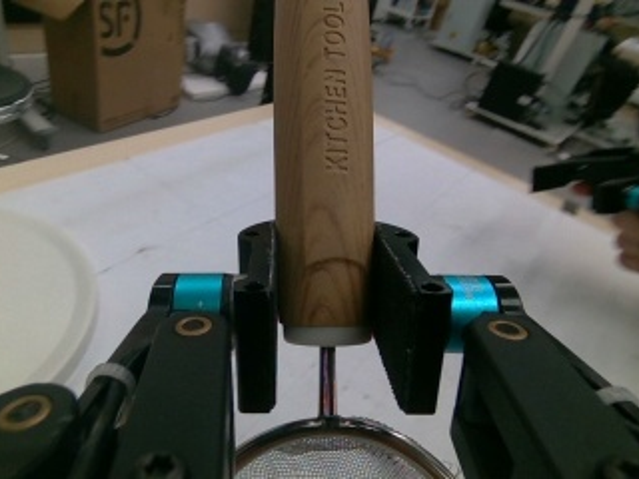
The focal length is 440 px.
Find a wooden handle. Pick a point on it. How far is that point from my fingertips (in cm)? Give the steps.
Where the fingertips would meet: at (318, 268), depth ≈ 11.4 cm
Wooden handle: at (324, 66), depth ≈ 8.7 cm
Forward = object depth − fingertip depth = 8.7 − 11.4 = -2.7 cm
Right of the fingertips ≈ -0.1 cm
Down from the fingertips ≈ -4.2 cm
Distance = √(forward² + right² + down²) = √((-2.7)² + (-0.1)² + (-4.2)²) = 5.0 cm
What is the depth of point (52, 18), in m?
1.573
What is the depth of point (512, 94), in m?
2.811
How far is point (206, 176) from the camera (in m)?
0.454
